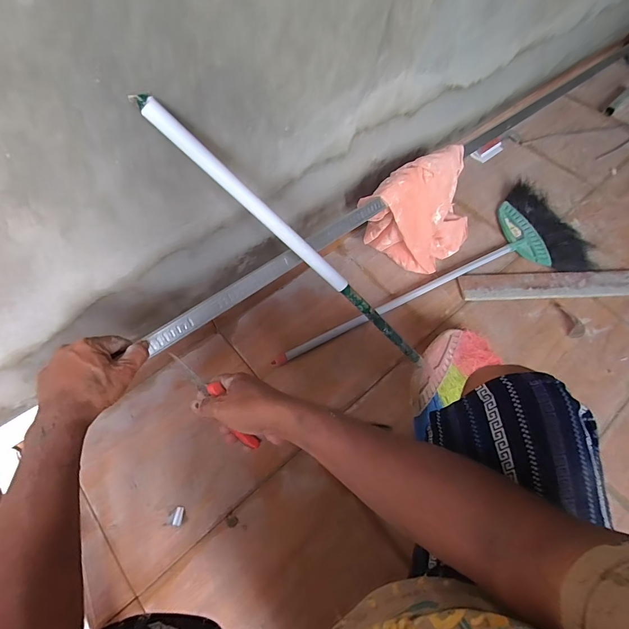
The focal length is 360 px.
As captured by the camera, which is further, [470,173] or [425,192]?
[470,173]

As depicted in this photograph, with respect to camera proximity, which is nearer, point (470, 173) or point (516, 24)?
point (516, 24)

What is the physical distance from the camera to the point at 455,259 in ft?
3.25

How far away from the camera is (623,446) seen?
0.76 m

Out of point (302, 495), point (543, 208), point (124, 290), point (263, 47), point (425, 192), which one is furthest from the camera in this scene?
point (543, 208)

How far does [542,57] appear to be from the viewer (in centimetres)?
109.3

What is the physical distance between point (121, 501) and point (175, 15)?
2.518ft

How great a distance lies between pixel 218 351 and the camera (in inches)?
32.89

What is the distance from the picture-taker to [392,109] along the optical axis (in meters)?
0.75

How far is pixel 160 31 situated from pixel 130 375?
0.38 metres

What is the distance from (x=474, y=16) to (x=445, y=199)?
358mm

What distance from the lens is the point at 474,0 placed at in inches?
27.56

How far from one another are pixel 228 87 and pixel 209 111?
3.9cm

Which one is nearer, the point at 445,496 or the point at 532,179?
the point at 445,496

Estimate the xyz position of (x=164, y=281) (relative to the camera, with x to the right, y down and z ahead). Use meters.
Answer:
(-0.265, -0.058, 0.636)

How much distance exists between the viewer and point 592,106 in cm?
146.4

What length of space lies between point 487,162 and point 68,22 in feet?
3.93

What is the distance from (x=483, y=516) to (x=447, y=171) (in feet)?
2.35

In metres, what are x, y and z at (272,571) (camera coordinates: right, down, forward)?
(-0.076, 0.460, 0.645)

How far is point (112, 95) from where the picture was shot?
38.7 centimetres

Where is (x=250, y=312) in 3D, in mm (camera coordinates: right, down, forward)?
(-157, -5, 887)

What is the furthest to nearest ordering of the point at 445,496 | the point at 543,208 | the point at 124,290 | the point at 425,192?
the point at 543,208 > the point at 425,192 > the point at 124,290 > the point at 445,496

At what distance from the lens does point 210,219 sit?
1.981 feet
